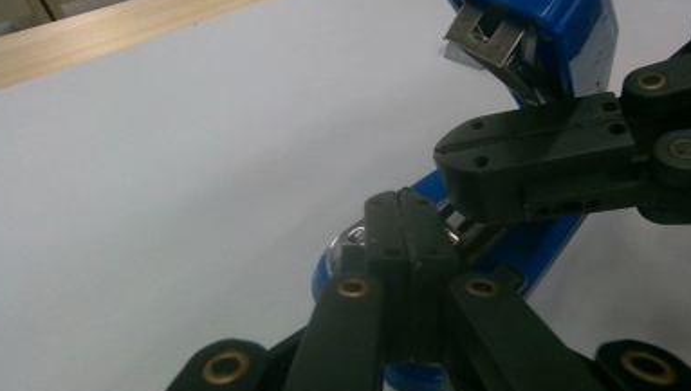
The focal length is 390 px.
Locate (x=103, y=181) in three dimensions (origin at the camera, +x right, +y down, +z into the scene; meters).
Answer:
(-0.098, -0.006, 0.161)

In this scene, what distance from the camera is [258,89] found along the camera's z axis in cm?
20.2

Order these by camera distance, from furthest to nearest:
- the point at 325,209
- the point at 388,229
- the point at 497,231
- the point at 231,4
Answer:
the point at 231,4 → the point at 325,209 → the point at 497,231 → the point at 388,229

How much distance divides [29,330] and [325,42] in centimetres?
19.2

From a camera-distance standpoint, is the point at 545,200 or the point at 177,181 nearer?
the point at 545,200

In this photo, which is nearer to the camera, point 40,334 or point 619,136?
point 619,136

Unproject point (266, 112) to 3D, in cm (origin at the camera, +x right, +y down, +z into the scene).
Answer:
(-3.8, -4.0, 19.0)

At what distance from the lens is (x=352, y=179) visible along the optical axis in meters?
0.165

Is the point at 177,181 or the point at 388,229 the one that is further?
the point at 177,181

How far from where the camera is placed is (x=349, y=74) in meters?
0.211

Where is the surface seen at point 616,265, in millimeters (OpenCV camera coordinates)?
(101, 26, 141)

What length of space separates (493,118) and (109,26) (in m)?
0.291

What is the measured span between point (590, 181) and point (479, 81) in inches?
5.72

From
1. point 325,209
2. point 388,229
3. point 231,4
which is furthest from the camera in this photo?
point 231,4

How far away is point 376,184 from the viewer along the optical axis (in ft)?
0.537

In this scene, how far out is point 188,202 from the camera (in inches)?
6.11

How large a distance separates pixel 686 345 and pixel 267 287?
5.49 inches

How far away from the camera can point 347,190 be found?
0.161 m

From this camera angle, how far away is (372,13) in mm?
254

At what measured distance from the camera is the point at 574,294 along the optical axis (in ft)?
0.438

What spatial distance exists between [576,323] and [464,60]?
0.152m

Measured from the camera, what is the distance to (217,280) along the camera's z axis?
0.135m

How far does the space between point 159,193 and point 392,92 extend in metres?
0.120
